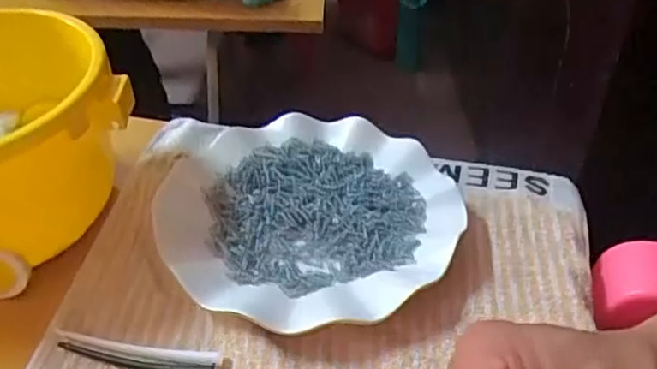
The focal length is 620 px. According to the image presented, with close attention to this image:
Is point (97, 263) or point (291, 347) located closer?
point (291, 347)

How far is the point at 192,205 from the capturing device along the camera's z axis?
391 mm

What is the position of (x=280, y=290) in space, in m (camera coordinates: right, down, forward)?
(-0.027, 0.061, 0.355)

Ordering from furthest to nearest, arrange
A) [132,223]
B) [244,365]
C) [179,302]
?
1. [132,223]
2. [179,302]
3. [244,365]

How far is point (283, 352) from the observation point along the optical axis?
1.063ft

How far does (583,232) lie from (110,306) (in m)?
0.296

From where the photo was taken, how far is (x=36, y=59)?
1.363ft

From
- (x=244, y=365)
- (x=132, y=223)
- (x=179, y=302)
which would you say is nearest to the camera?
(x=244, y=365)

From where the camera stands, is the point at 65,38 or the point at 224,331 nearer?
the point at 224,331

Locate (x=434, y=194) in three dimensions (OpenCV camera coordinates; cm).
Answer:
(7.0, 0.7, 40.2)

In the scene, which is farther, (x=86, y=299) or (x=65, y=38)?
(x=65, y=38)

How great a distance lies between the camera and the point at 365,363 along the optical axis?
1.067ft

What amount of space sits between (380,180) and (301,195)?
54mm

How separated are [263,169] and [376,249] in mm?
102

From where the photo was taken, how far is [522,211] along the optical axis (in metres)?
0.415

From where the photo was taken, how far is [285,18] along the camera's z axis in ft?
2.123

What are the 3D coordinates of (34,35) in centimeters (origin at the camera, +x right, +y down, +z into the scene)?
(-18.7, -9.5, 40.3)

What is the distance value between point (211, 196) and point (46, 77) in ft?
0.460

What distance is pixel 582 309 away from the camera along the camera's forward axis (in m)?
0.351

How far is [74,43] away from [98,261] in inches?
5.53

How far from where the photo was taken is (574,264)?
14.92 inches

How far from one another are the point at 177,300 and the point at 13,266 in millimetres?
91

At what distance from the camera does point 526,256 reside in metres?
0.383
